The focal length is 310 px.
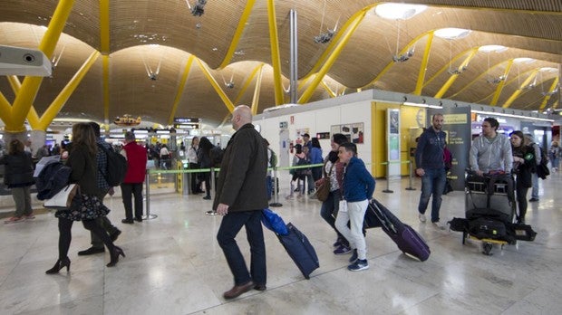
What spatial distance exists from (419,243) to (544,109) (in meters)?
60.2

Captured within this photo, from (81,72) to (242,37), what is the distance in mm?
12746

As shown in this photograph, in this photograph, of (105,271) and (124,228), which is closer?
(105,271)

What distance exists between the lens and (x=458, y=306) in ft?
8.00

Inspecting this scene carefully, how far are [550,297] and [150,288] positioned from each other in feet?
11.3

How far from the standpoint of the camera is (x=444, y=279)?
2951 mm

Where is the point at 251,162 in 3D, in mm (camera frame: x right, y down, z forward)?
(-243, 41, 2572)

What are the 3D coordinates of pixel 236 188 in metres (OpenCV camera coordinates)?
(-0.35, 0.25, 2.44)

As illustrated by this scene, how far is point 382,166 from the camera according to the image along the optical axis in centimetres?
1211

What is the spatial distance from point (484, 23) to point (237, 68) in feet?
78.5

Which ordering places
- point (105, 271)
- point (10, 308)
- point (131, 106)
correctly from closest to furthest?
1. point (10, 308)
2. point (105, 271)
3. point (131, 106)

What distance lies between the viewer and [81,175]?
10.4ft

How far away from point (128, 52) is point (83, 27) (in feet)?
44.0

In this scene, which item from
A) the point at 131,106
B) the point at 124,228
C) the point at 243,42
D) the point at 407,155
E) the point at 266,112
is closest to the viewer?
the point at 124,228

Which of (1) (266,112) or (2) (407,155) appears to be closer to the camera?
(2) (407,155)

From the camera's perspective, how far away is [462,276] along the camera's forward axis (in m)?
3.00

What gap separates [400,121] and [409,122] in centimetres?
72

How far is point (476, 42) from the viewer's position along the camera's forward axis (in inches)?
976

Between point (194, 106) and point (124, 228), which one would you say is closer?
point (124, 228)

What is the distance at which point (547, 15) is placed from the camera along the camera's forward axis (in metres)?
14.4

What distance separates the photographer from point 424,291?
269cm

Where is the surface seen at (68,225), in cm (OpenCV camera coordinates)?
(-223, 72, 327)

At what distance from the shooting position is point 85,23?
16.5 m
